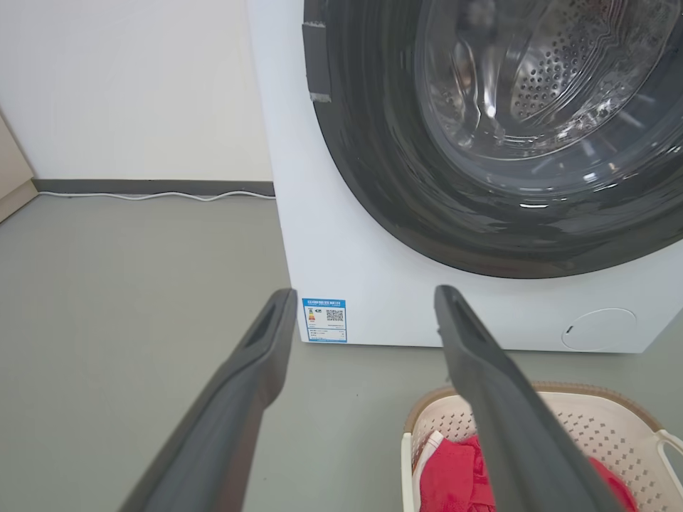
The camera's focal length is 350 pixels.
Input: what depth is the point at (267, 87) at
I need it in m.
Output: The distance from the camera to the point at (267, 87) is 0.349 m.
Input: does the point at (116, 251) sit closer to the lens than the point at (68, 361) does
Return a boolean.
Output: false
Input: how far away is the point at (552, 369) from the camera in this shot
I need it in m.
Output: From where the picture was taken, the point at (552, 369) is about 0.538 m away.
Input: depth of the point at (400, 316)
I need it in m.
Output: In camera coordinates, the point at (400, 316) has a depth of 0.520 m.
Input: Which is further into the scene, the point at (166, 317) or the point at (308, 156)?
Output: Between the point at (308, 156) and the point at (166, 317), the one that lies farther from the camera is the point at (166, 317).
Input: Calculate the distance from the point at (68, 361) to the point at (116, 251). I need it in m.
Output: The point at (68, 361) and the point at (116, 251) are 0.286 m apart.
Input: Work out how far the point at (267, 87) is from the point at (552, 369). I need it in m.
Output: Between the point at (267, 87) and the point at (552, 369), the distance is 0.577 m.
